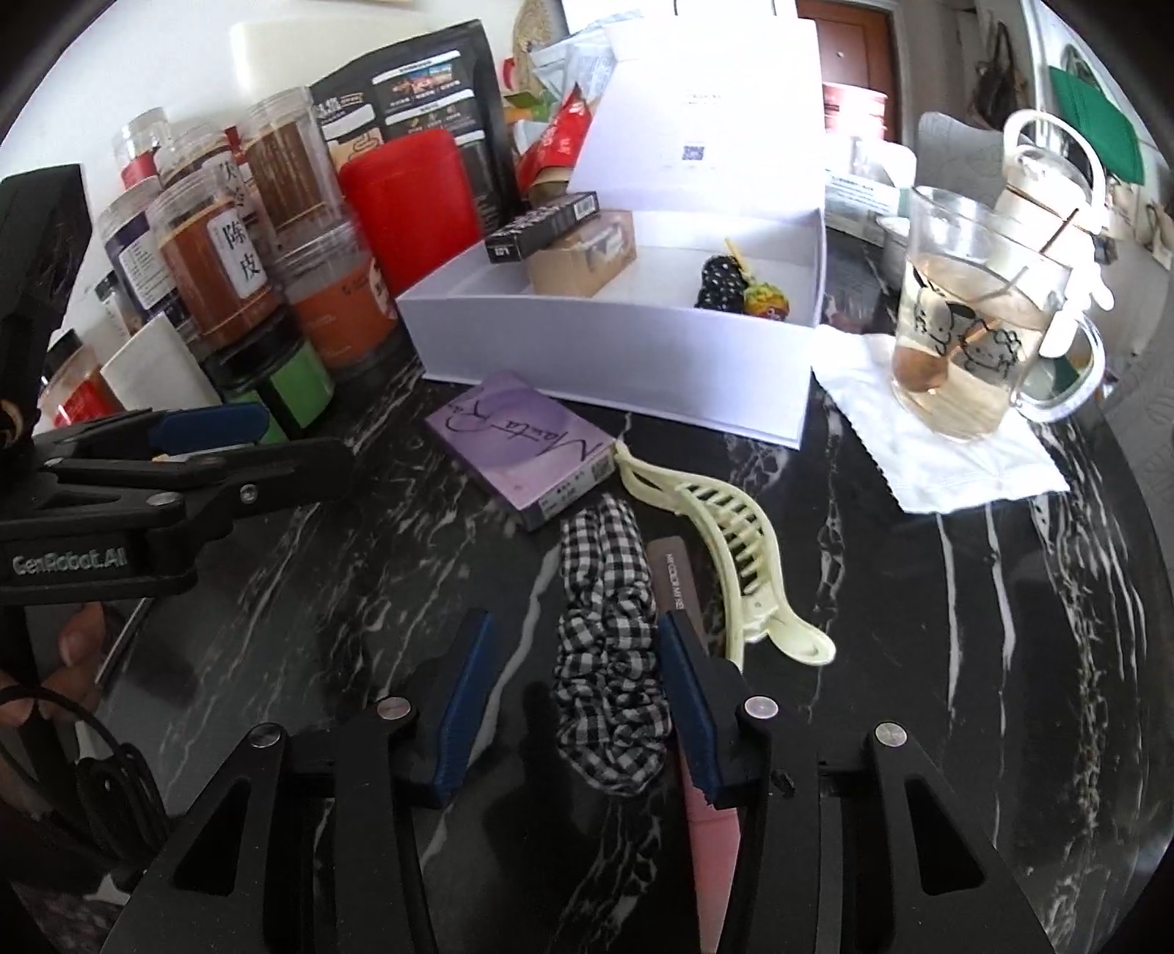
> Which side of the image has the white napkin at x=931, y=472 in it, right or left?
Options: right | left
right
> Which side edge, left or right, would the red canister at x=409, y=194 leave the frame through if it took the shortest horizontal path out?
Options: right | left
left
